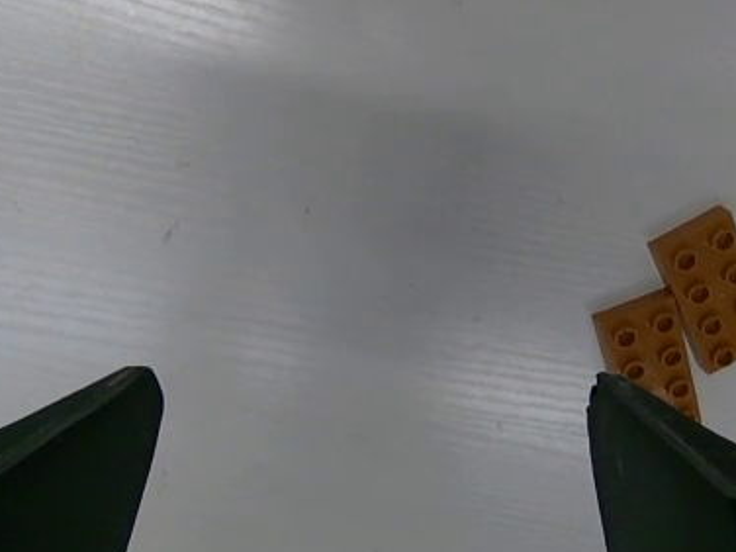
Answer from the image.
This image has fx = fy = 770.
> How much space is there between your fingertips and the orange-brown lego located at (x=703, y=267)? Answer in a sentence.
I estimate 7.7 inches.
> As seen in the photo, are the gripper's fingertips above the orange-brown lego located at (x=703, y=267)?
No.
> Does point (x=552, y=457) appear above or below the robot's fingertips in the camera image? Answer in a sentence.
In the camera image, point (x=552, y=457) is below the robot's fingertips.
